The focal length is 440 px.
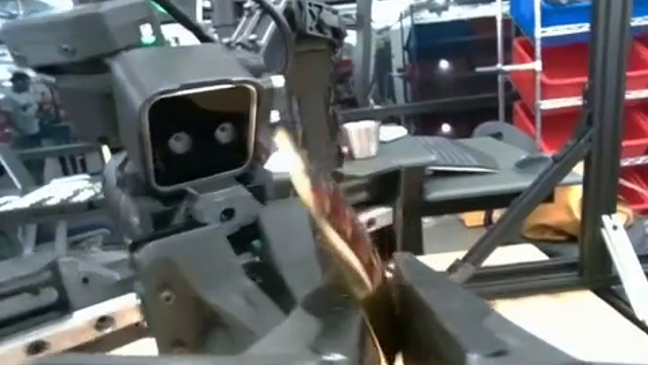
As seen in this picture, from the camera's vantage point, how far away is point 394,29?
11.108 feet

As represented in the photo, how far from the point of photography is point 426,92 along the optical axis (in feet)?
11.125

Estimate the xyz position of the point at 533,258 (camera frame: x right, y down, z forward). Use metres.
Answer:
(0.343, 0.125, 0.709)

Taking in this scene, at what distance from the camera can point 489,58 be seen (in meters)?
3.200

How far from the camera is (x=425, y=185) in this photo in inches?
39.48

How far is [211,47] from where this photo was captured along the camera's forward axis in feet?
0.593

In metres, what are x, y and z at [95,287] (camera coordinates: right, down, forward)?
(-0.084, 0.038, 0.159)

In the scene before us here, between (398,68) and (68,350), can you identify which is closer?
(68,350)

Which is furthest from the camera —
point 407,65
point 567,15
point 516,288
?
point 407,65

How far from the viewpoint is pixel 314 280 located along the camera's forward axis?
0.152m

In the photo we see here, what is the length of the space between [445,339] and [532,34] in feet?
7.644

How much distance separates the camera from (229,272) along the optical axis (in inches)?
5.85

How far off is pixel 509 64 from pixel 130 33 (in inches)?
96.31

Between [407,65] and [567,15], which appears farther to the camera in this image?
[407,65]

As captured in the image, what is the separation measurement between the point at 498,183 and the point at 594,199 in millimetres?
374

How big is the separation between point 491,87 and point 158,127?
3408 mm

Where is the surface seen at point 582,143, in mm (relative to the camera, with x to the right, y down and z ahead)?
(338, -50, 569)

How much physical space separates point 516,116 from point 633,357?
2.088 metres

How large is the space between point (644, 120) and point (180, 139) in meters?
2.521

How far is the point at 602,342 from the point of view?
503 millimetres

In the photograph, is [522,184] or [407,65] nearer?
[522,184]

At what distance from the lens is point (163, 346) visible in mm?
150

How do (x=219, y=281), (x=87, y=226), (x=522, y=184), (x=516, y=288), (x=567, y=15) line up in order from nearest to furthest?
(x=219, y=281), (x=516, y=288), (x=522, y=184), (x=567, y=15), (x=87, y=226)
